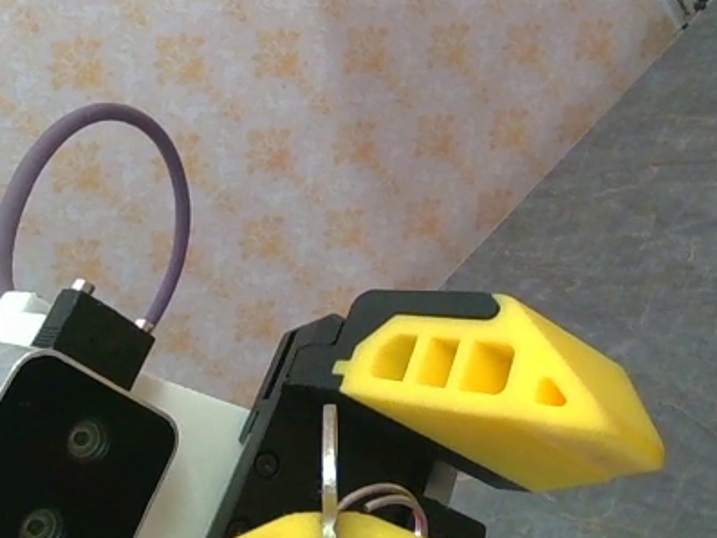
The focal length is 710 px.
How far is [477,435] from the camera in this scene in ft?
0.464

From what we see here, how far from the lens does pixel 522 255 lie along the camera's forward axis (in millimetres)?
708

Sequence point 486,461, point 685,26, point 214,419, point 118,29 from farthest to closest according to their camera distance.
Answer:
point 685,26 > point 118,29 > point 214,419 > point 486,461

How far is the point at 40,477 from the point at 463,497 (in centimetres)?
47.3

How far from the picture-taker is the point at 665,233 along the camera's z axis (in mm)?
603

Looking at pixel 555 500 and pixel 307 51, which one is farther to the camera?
pixel 307 51

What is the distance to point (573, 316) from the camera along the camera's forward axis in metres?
0.611

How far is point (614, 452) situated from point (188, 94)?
632mm

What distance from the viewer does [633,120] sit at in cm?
73.4

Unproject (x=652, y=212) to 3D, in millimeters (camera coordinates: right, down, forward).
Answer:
(259, -50, 631)

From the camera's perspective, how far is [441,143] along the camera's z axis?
2.606ft

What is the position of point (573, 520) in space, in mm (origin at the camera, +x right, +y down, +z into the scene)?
(148, 174, 486)

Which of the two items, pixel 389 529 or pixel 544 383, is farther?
pixel 544 383

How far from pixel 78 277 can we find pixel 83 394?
1.956ft

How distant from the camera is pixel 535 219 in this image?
0.735m

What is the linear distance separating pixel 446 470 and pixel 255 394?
0.637 metres

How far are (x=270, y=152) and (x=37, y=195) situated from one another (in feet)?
0.752

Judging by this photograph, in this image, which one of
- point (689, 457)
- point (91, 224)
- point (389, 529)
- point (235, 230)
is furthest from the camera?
point (235, 230)

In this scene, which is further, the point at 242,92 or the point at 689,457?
the point at 242,92

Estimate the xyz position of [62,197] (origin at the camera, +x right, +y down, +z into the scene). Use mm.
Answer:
(-283, -68, 666)

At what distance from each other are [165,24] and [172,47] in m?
0.022

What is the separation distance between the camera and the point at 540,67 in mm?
809

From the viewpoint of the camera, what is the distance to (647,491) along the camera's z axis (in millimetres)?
466
